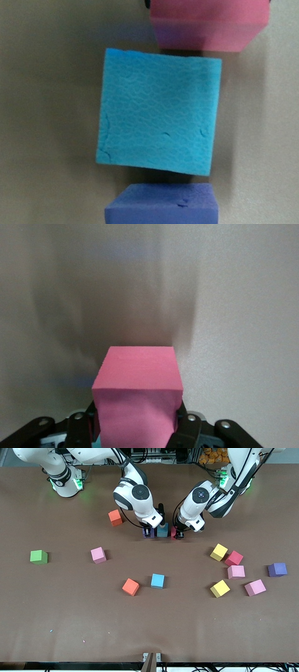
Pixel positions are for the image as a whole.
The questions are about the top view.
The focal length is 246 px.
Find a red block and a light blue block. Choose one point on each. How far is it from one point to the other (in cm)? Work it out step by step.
Red block: at (206, 21), depth ≈ 12.6 cm
Light blue block: at (159, 109), depth ≈ 12.2 cm
Offset in the image plane ≈ 5.3 cm
Depth offset = 12.6 - 12.2 = 0.4 cm
Straight-line distance = √(offset in the image plane² + depth offset²) = √(5.3² + 0.4²) = 5.3 cm
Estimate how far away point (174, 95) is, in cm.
12.2
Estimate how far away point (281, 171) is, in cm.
18.2
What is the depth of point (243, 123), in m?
0.18
